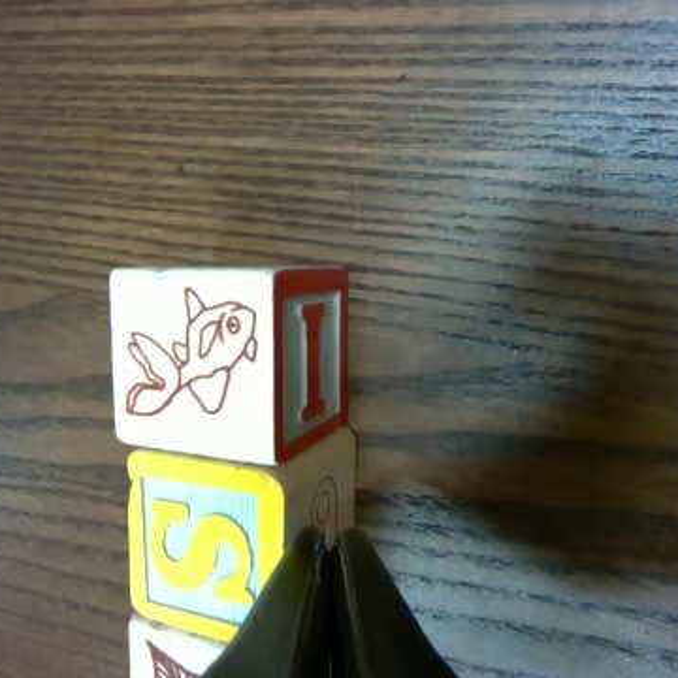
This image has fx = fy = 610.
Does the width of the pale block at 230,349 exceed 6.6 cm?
No
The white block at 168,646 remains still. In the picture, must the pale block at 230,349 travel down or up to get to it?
Down
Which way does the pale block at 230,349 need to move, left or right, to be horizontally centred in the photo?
Right
